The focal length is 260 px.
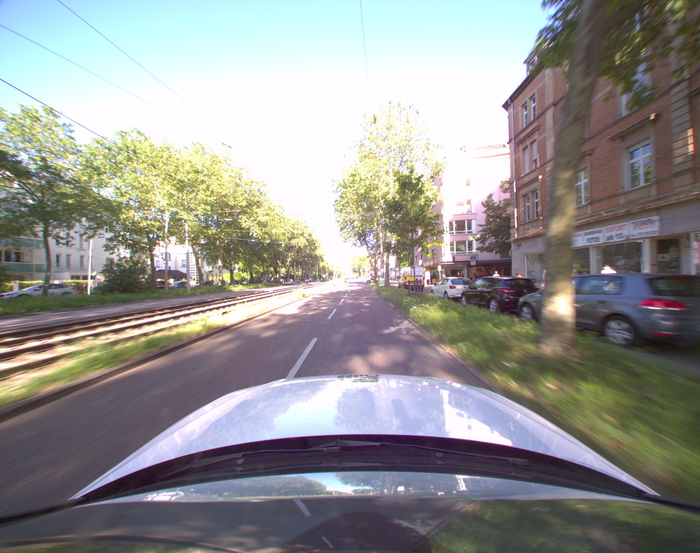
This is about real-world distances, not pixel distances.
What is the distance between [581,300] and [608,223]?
455 inches

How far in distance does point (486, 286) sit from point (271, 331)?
8358 millimetres

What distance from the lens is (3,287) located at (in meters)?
16.6

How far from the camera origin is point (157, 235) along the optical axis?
32.3m

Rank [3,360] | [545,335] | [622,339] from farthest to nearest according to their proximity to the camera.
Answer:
[3,360], [622,339], [545,335]

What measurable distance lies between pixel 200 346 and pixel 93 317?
31.2 ft

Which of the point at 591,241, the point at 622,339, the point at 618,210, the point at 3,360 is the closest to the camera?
the point at 622,339

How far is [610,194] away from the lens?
13.6m

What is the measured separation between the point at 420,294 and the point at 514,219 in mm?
12643

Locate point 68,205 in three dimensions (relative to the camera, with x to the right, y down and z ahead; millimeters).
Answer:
(-22562, -5376, 20653)

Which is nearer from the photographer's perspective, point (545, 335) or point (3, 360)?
point (545, 335)

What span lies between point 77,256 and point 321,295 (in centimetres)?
4047

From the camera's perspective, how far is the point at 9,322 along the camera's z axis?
1116cm

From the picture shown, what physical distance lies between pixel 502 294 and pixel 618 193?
9.81 metres

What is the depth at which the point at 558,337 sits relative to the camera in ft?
13.5

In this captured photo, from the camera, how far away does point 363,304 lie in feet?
45.8

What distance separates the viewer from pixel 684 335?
4.39 metres

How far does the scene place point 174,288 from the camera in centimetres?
3249

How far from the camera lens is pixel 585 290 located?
5.98 metres

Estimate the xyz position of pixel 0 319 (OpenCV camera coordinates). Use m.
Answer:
(-17.63, 2.19, 13.04)

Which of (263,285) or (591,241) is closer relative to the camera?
(591,241)

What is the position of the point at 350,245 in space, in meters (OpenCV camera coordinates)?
(-0.81, -5.50, 49.81)

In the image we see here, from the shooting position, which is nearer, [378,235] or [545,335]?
[545,335]
